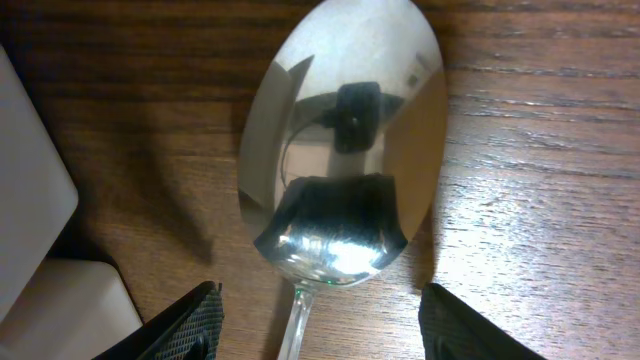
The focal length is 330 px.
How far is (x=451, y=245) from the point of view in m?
0.088

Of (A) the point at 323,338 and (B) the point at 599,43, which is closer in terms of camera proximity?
(B) the point at 599,43

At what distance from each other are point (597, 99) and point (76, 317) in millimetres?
138

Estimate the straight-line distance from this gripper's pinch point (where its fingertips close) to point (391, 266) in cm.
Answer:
2.4

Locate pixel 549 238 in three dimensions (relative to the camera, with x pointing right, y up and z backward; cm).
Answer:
(6.0, -1.5, -8.3)

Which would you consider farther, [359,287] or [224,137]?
[359,287]

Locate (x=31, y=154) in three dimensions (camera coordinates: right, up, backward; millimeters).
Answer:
(-67, 6, -76)

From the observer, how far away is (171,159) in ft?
0.275

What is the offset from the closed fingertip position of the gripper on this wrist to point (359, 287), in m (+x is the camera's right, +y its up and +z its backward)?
(0.013, 0.001, -0.006)

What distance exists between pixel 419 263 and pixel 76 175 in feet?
0.330

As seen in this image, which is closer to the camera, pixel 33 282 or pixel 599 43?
pixel 599 43

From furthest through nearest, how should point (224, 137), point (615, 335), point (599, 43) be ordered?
1. point (615, 335)
2. point (224, 137)
3. point (599, 43)

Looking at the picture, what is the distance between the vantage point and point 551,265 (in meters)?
0.087

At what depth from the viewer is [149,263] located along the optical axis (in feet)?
0.353

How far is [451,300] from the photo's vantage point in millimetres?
78

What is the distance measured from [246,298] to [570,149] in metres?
0.101

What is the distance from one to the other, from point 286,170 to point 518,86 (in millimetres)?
49

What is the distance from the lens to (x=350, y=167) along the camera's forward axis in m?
0.066

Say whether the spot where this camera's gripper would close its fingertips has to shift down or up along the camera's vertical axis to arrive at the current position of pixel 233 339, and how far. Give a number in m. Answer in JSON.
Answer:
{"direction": "down", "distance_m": 0.028}

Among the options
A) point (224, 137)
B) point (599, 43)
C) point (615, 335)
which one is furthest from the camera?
point (615, 335)

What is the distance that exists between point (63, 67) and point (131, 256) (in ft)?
0.200

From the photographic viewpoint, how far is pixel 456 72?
2.52 inches

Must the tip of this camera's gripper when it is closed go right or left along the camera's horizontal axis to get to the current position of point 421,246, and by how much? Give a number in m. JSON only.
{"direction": "right", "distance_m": 0.029}

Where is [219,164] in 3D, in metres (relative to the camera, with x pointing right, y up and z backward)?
(-0.025, 0.004, -0.083)

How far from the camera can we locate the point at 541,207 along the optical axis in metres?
0.078

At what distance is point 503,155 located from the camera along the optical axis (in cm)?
7.2

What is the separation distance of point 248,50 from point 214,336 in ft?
0.249
